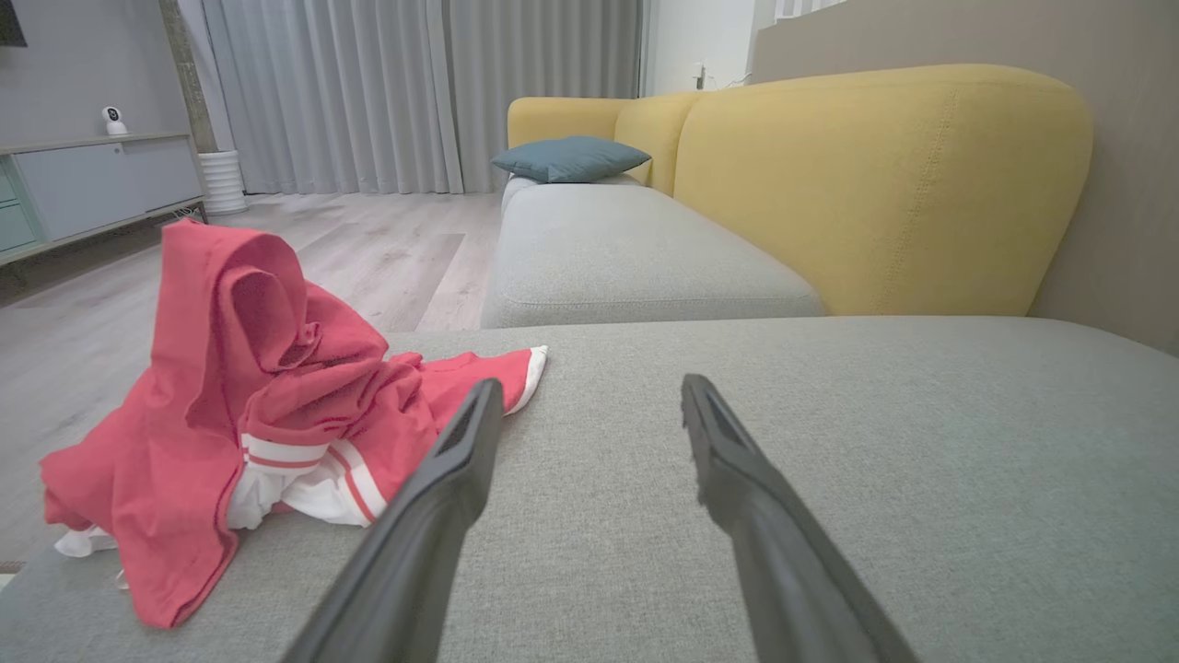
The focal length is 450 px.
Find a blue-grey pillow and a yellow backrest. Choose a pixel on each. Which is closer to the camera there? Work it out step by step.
Blue-grey pillow: pixel (575, 159), depth ≈ 165.9 cm
Yellow backrest: pixel (894, 176), depth ≈ 63.6 cm
Compare the depths: 63.6 < 165.9
Answer: yellow backrest
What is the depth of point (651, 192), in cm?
151.0
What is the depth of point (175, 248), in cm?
22.3
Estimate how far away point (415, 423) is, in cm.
27.2
